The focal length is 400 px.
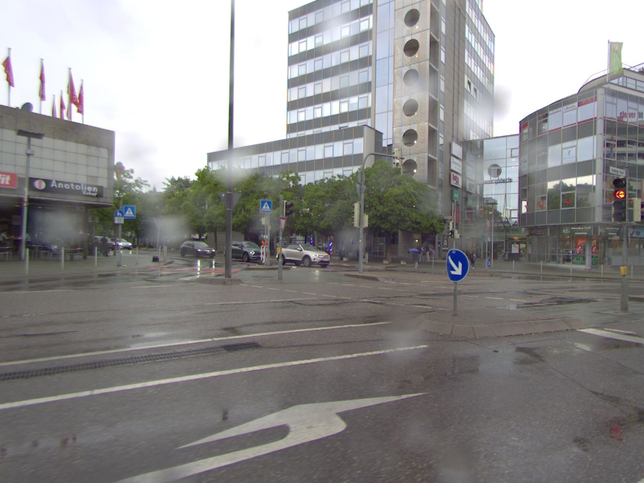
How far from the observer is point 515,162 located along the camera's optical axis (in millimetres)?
52726

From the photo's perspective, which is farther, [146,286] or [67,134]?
[67,134]

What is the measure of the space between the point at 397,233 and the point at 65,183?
3721 centimetres

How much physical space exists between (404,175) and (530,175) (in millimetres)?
13908

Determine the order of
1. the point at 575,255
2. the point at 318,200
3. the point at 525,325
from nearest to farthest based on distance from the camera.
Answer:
the point at 525,325 < the point at 575,255 < the point at 318,200

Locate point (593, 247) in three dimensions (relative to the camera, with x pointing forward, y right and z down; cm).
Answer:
(3964, 2717, 57)

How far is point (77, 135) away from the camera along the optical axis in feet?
82.1

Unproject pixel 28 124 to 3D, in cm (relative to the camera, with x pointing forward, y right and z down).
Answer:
(2313, -1635, -626)

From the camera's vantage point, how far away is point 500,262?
712cm

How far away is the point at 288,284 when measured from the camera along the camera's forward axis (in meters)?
13.4

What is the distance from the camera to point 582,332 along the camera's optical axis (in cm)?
707

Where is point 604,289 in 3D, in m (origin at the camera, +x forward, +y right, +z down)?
(14.02, 10.02, 1.65)

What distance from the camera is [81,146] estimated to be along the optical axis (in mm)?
25165

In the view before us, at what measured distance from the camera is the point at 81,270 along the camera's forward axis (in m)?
15.9

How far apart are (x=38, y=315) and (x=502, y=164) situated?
183ft

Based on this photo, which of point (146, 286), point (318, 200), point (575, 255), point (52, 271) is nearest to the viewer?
point (146, 286)

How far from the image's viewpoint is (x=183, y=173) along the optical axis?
79.8 m

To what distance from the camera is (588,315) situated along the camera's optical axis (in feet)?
28.2

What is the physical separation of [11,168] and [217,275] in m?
16.6

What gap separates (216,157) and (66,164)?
4611 cm

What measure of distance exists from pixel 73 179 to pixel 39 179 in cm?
178

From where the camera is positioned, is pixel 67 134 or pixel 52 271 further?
pixel 67 134

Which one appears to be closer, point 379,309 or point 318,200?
point 379,309
